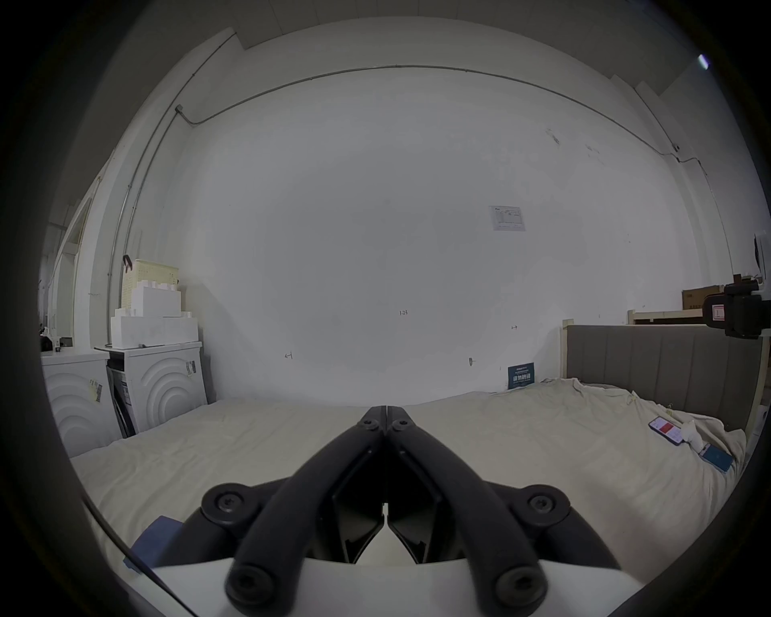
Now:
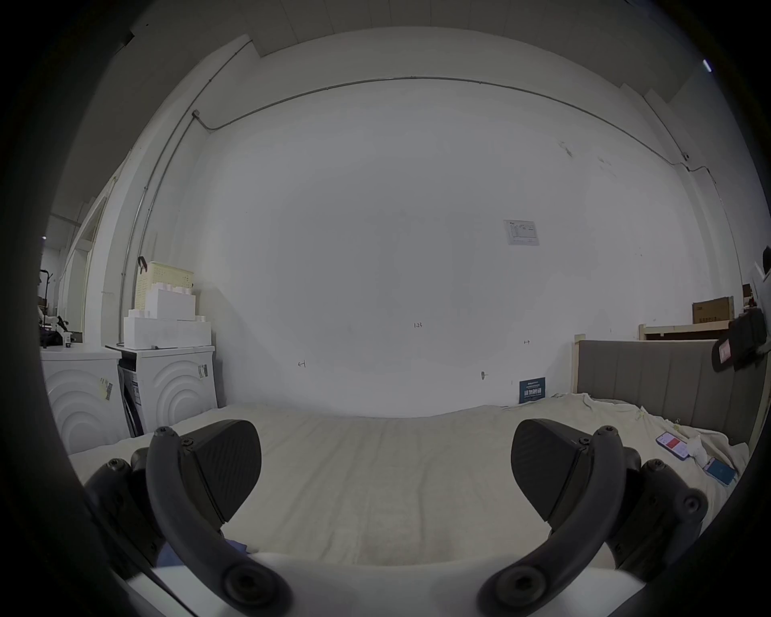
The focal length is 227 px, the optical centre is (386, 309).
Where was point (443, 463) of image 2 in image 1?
hidden
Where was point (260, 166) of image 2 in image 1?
[243, 159]
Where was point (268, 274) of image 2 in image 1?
[252, 267]
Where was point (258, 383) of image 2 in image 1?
[246, 377]
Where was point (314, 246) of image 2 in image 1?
[297, 236]
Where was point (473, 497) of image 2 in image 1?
hidden
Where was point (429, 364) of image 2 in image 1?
[415, 352]
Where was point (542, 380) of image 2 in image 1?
[531, 365]
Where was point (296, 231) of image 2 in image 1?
[279, 222]
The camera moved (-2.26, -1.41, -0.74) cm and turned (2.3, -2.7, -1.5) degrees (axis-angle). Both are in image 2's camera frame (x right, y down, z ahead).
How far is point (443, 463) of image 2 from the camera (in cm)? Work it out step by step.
In image 1: hidden, so can't triangulate
Depth ≈ 58.6 cm
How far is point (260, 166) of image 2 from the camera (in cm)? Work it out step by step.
In image 1: (243, 159)
Lens distortion: too large to triangulate
Depth ≈ 137.1 cm
